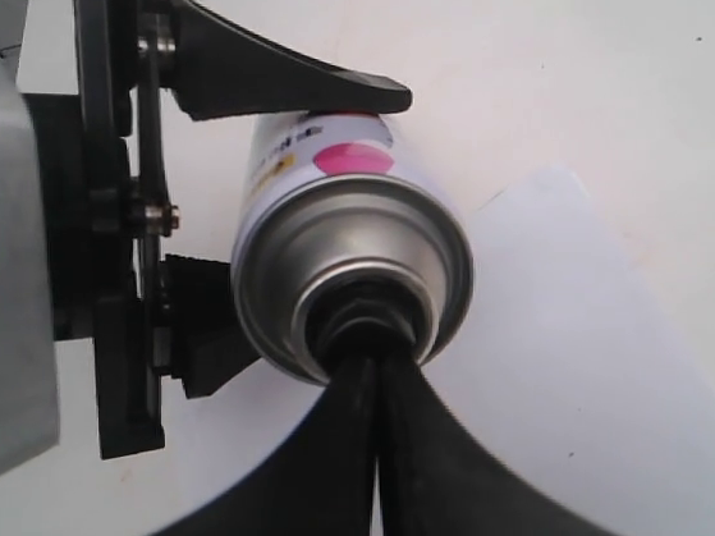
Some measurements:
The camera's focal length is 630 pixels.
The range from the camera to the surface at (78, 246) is 17 cm.
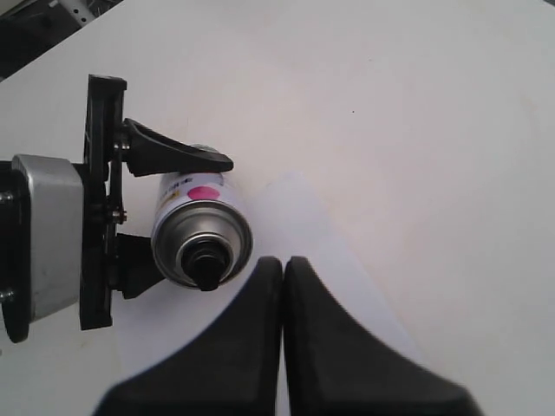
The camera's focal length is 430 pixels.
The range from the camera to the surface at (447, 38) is 43 cm.
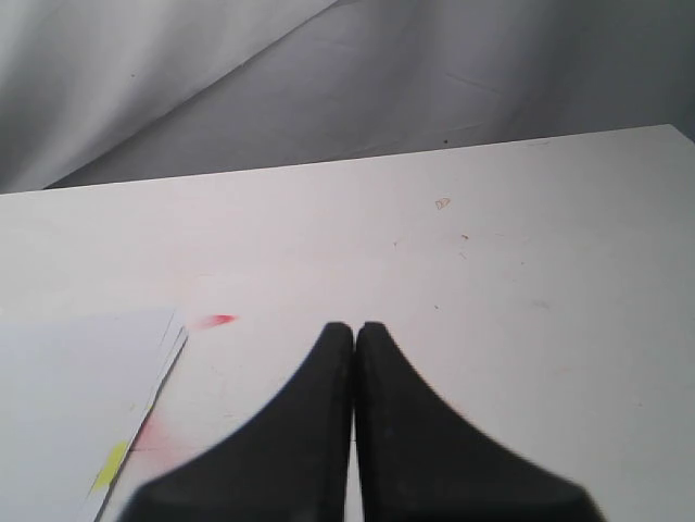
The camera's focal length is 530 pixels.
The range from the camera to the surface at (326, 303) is 44 cm.
